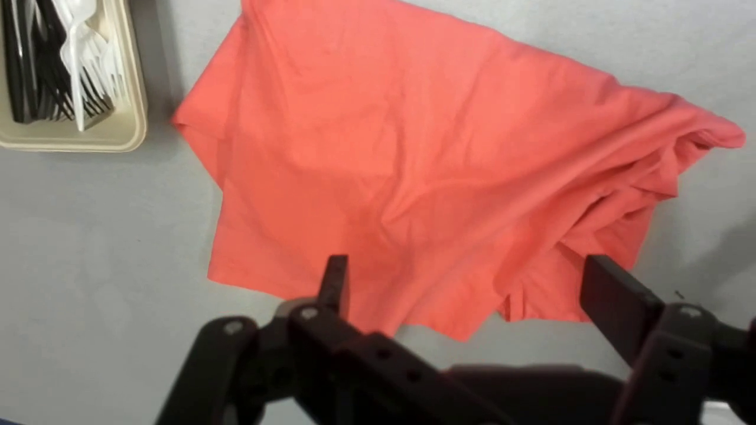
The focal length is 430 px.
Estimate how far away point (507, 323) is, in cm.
43.5
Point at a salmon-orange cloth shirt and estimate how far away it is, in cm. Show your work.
Location: (413, 145)
Edges: (185, 99), (639, 250)
Span in pixels = sqrt((639 - 185)**2 + (250 - 99)**2) = 478 px
Real span ~ 41.1 cm
Depth = focal length * real span / span in pixels = 430 * 41.1 / 478 = 37.0 cm
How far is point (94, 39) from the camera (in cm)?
36.3
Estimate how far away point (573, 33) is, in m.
0.33
